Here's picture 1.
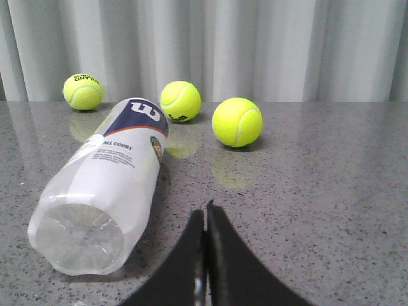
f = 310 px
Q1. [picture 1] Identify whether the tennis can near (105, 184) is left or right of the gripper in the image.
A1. left

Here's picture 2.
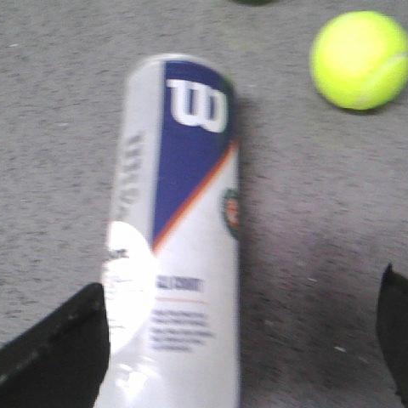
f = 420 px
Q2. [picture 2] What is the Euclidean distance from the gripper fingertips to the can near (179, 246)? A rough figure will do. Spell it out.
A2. ten centimetres

